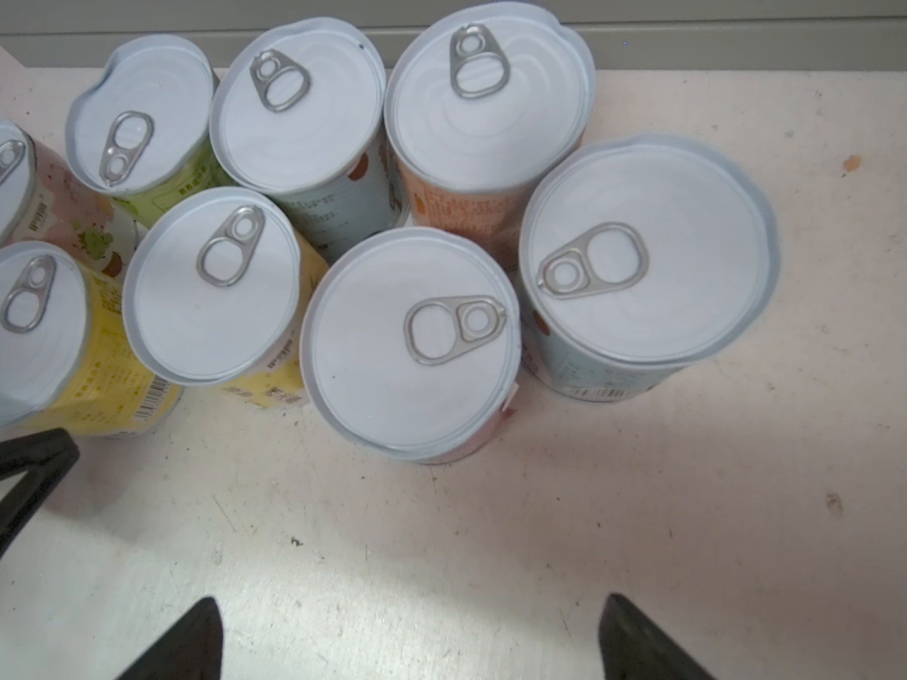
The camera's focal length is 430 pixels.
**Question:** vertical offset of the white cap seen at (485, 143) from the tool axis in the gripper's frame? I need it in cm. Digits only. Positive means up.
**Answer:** +8.9

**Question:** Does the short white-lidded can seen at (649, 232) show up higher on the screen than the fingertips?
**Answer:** Yes

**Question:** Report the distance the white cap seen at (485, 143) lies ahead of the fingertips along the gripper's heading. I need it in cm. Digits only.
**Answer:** 10.9

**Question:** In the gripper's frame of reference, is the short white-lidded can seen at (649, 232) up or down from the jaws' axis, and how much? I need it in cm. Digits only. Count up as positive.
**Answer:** +6.5

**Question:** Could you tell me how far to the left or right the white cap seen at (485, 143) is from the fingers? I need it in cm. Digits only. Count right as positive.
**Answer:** +3.1

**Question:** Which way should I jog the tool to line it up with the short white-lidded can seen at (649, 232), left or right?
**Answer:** right

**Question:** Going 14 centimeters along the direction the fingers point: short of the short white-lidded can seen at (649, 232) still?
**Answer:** No

